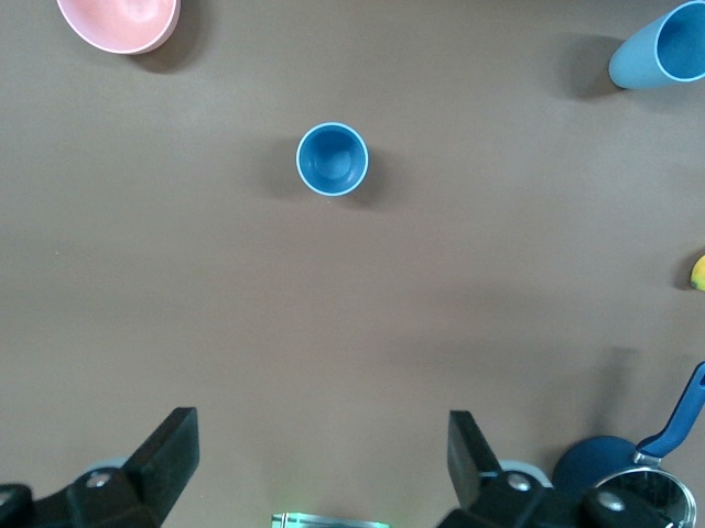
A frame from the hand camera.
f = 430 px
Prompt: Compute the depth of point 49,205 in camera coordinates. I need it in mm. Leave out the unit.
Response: 579

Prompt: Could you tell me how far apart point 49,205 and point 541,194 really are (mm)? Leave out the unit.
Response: 675

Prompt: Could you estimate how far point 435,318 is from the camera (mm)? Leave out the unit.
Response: 621

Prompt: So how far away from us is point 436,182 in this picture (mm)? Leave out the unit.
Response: 576

